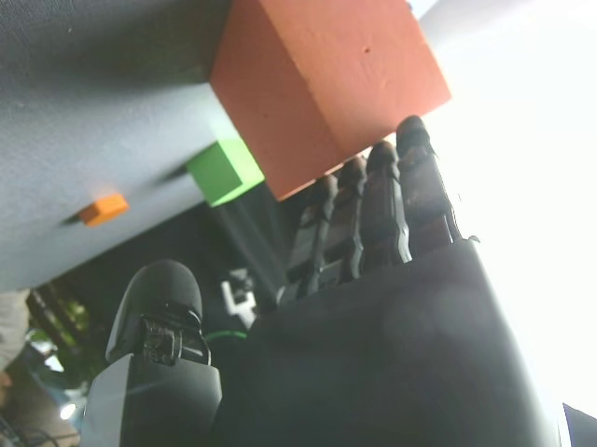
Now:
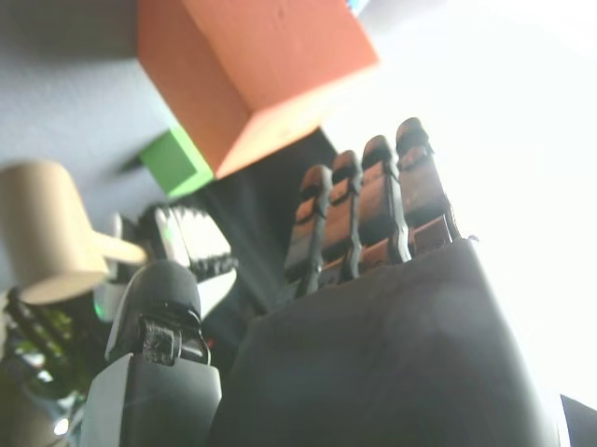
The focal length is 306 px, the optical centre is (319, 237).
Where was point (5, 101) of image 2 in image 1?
[88, 124]
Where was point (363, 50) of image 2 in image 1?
[438, 84]
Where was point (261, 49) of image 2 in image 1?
[350, 88]
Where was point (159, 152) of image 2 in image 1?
[205, 161]
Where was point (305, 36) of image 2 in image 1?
[388, 73]
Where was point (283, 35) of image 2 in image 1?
[368, 73]
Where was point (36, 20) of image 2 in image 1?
[134, 52]
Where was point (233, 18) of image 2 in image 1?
[325, 57]
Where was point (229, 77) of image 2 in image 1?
[323, 117]
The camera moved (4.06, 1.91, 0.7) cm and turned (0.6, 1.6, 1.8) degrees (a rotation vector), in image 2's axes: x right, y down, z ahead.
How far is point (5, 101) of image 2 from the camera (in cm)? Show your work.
Same point in image 1: (88, 124)
Lens distortion: too large to triangulate
Depth by eye ≈ 18.7 cm
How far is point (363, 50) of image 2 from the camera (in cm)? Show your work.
Same point in image 1: (438, 84)
Lens distortion: small
Corrected for the turn = (438, 84) rotated by (-0.6, -1.6, -1.8) degrees = (423, 86)
Shift in x = 423 − 363 = 60 px
Pixels from centre = 423 − 319 = 104 px
Depth = (focal length × move right − pixels from centre × move ahead) ÷ shift = (306 × 4.06 − 104 × 0.7) ÷ 60 = (1242.36 − 72.8) ÷ 60 = 1169.56 ÷ 60 = 19.5 cm
